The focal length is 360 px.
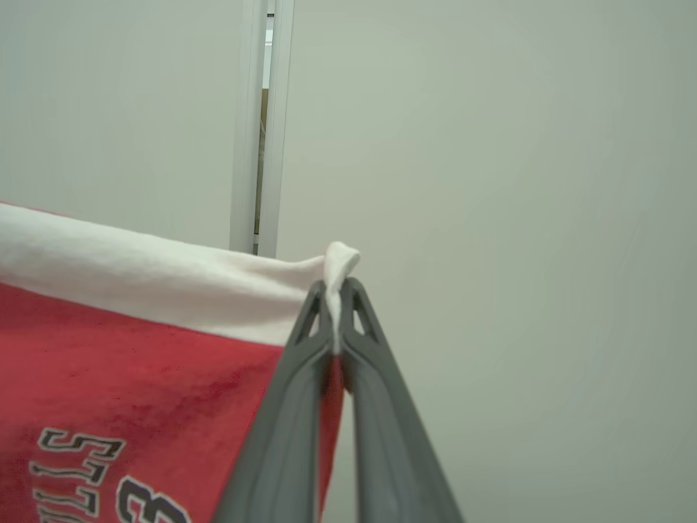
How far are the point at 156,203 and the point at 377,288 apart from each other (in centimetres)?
42.9

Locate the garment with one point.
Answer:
[77,341]

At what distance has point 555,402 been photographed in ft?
1.82

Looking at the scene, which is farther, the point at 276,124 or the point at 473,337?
the point at 276,124

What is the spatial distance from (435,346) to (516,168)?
30.4cm

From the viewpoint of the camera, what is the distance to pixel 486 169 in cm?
57.8

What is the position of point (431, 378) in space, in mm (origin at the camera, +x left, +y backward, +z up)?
(-129, -566, -181)

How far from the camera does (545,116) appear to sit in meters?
0.57

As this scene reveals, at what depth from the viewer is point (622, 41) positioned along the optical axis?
1.826ft

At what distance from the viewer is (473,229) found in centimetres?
56.8

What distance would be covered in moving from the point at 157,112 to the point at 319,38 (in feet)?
1.05

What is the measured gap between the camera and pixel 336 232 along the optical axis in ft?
1.93

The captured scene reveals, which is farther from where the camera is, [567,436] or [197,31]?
[197,31]

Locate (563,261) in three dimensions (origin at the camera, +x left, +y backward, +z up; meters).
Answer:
(-0.321, -0.556, -0.001)

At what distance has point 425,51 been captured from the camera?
57.7 centimetres

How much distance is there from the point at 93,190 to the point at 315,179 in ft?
1.39

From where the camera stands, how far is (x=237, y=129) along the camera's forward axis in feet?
2.05
